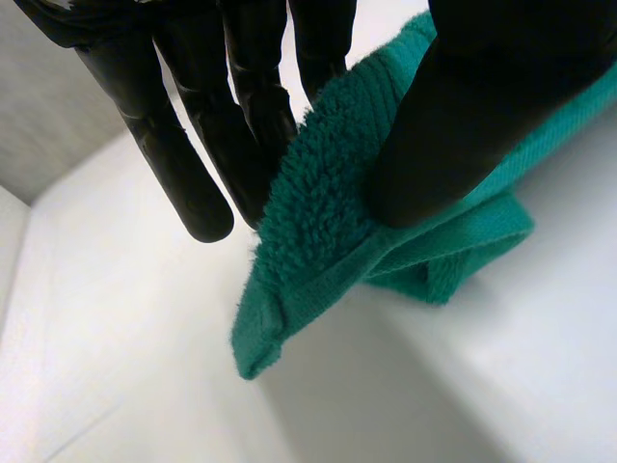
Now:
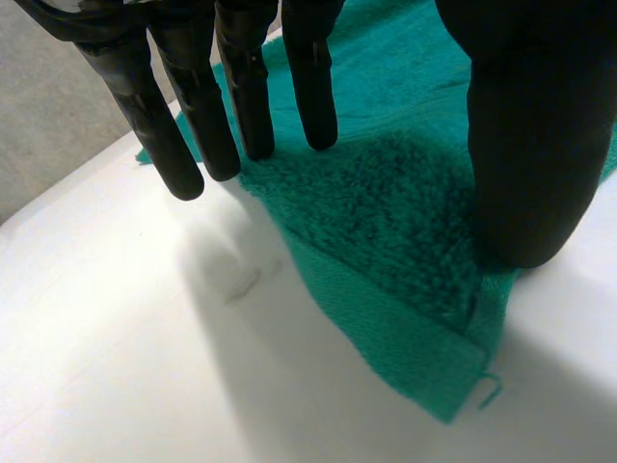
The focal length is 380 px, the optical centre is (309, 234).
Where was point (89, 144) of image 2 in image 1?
[107, 129]
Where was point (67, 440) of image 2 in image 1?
[155, 417]
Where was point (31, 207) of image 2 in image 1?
[59, 189]
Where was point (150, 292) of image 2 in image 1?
[196, 318]
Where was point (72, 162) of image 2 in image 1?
[93, 146]
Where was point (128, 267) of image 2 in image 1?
[174, 291]
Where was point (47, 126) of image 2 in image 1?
[70, 114]
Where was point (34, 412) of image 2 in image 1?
[127, 396]
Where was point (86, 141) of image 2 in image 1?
[105, 126]
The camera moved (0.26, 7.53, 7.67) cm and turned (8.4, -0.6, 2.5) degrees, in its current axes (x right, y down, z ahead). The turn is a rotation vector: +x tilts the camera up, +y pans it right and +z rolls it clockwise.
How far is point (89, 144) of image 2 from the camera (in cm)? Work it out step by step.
Match in image 1: (107, 129)
Lens distortion: small
Corrected for the turn = (107, 129) rotated by (-8.4, 0.6, -2.5) degrees = (114, 196)
Parallax in y = 196 − 144 = 52 px
Pixels from centre = 196 − 234 = -38 px
Depth = (focal length × move down − pixels from centre × move ahead) ÷ parallax = (380 × 7.53 − (-38) × 7.67) ÷ 52 = (2861.4 − (-291.46)) ÷ 52 = 3152.86 ÷ 52 = 60.6 cm
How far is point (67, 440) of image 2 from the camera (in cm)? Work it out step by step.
Match in image 1: (155, 417)
Lens distortion: small
Corrected for the turn = (155, 417) rotated by (-8.4, 0.6, -2.5) degrees = (156, 498)
Parallax in x = 156 − 67 = 89 px
Pixels from centre = 156 − 309 = -153 px
Depth = (focal length × move right − pixels from centre × move ahead) ÷ parallax = (380 × 0.26 − (-153) × 7.67) ÷ 89 = (98.8 − (-1173.51)) ÷ 89 = 1272.31 ÷ 89 = 14.3 cm
